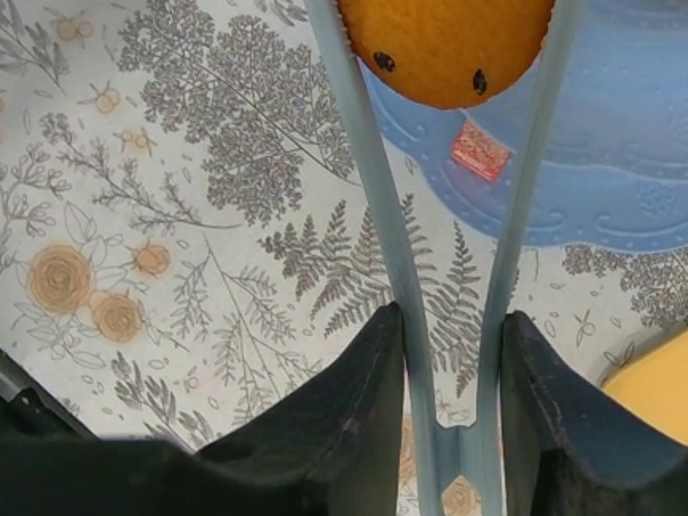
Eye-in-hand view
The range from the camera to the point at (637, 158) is 339 mm.
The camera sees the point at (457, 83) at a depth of 124 mm.
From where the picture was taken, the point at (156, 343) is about 415 mm away.
